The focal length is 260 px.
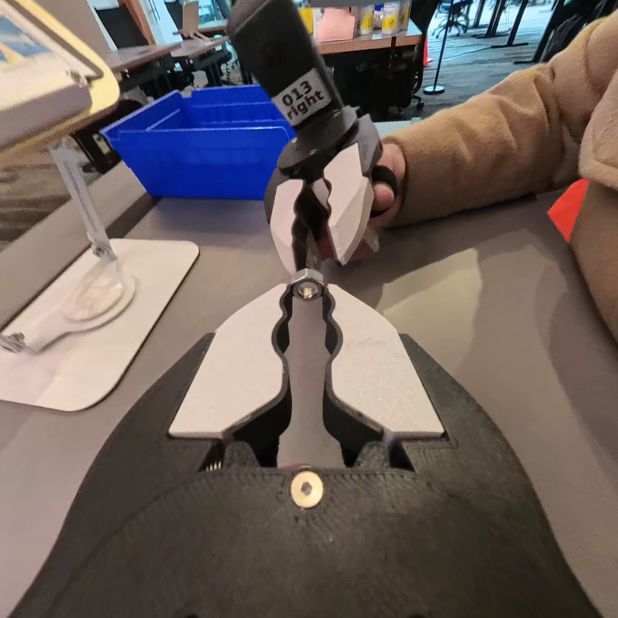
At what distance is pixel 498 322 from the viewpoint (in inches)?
9.18

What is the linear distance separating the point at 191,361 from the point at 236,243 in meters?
0.291

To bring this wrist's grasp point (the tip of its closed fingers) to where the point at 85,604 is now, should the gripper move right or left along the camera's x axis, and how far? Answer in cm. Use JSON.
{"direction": "left", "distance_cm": 3.2}

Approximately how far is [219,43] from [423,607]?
155.41 inches

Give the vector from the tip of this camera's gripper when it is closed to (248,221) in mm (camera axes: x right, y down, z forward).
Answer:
(-88, -117, 234)

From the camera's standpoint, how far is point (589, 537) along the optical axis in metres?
0.144

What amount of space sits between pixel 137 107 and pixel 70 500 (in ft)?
10.239

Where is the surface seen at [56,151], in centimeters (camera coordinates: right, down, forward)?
(-22.9, -14.2, 23.5)

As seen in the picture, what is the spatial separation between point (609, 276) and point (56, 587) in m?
0.314

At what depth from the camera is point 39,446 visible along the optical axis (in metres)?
0.206

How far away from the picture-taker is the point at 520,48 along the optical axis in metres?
3.908

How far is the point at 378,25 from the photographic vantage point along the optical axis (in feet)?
4.460

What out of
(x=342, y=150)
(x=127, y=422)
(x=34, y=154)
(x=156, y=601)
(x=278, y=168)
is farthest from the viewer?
(x=34, y=154)

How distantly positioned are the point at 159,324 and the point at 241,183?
0.243 meters

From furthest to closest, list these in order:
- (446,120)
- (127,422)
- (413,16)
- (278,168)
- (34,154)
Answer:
1. (34,154)
2. (413,16)
3. (446,120)
4. (278,168)
5. (127,422)

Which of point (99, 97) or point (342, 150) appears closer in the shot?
point (342, 150)

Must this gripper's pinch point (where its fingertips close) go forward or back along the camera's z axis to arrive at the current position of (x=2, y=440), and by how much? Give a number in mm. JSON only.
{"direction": "forward", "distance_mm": 70}

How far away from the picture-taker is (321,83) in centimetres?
19.4

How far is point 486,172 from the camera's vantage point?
0.290 m

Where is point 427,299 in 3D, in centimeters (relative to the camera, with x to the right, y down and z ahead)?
(11.8, -0.9, 25.7)

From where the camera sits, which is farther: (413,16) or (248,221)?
(413,16)

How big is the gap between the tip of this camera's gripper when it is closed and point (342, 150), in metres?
0.114

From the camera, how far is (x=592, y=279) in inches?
8.65

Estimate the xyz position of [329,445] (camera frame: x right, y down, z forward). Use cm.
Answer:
(1.5, 9.8, 18.6)

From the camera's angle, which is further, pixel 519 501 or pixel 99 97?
pixel 99 97

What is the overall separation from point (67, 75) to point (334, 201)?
241 millimetres

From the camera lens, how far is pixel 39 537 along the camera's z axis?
0.170 m
